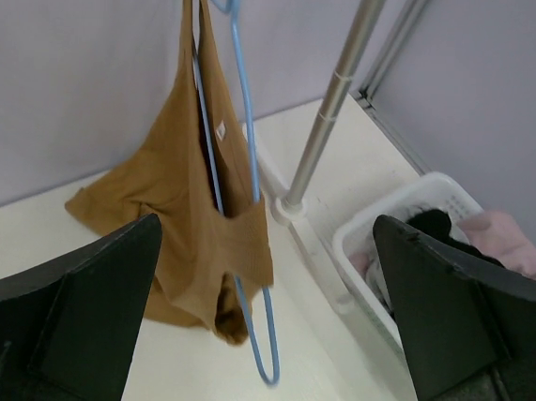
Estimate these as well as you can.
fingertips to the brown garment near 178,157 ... 386 millimetres
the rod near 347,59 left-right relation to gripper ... Right
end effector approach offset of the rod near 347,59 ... 233 millimetres
